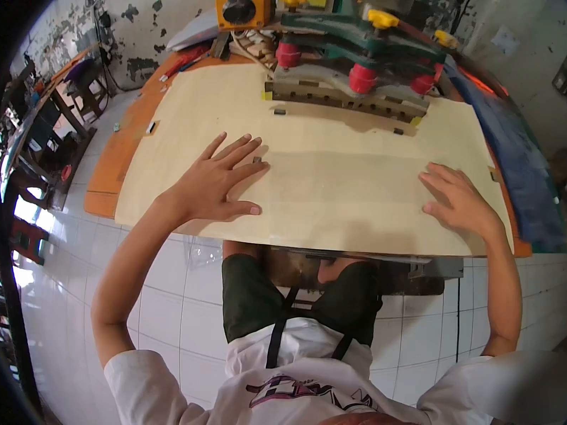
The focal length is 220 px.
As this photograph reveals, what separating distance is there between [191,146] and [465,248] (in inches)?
23.04

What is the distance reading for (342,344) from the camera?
0.41 m

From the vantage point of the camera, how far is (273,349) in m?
0.42

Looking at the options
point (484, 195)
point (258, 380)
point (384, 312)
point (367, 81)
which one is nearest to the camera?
point (367, 81)

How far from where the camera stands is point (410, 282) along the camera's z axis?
109.6 cm

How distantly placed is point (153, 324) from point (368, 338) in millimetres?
1190

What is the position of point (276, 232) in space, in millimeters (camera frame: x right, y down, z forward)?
(-11, 30, 328)

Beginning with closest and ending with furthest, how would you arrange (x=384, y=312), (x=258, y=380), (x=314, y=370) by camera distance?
(x=258, y=380), (x=314, y=370), (x=384, y=312)

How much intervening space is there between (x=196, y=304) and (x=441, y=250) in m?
1.22

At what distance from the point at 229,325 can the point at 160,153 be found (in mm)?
448

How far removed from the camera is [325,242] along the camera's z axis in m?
0.32

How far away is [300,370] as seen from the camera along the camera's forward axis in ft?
1.03

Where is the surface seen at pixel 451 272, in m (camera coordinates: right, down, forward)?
(0.934, 0.340, 0.936)

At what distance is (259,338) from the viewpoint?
45.4cm

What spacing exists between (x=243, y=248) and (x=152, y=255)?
36.0 centimetres

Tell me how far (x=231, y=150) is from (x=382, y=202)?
10.26 inches

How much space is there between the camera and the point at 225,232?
32.9 cm

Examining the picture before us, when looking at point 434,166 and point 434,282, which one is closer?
point 434,166

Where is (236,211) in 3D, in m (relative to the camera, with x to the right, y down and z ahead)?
(-0.069, -0.001, 0.316)

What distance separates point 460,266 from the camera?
93.6 cm

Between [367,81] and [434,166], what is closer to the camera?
[367,81]

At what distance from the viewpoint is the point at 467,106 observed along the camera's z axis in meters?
0.43

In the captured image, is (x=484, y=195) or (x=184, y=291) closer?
(x=484, y=195)
